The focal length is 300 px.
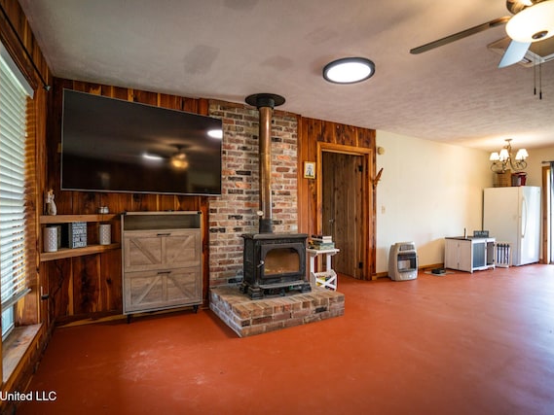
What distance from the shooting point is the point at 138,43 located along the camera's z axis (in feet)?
7.25

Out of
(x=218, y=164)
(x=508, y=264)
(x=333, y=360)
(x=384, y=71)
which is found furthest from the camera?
(x=508, y=264)

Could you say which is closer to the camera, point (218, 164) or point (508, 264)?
point (218, 164)

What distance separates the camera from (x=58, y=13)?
1.89m

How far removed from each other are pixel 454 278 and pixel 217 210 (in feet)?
12.8

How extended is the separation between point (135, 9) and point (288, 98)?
70.2 inches

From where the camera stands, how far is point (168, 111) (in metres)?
3.05

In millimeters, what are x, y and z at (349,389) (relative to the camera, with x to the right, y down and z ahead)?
(446, 1125, 1851)

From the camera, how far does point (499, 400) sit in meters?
1.72

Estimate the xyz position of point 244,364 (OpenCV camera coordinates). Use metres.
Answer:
(-0.23, 1.13, 2.15)

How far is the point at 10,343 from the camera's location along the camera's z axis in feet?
6.39

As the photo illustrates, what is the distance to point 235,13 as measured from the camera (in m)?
1.84

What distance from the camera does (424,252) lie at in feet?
17.8

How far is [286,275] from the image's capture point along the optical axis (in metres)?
3.17

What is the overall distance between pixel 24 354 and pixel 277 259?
212 cm

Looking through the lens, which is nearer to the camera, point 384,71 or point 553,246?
point 384,71

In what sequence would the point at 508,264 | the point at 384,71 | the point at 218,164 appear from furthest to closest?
the point at 508,264 → the point at 218,164 → the point at 384,71

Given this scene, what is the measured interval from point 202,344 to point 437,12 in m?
2.87

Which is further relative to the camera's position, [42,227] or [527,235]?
[527,235]

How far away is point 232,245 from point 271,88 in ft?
5.76

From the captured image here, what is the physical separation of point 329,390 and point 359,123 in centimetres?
350

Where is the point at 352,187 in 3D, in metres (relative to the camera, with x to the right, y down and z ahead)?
(1.24, -0.33, 4.87)

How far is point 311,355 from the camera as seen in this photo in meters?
2.28
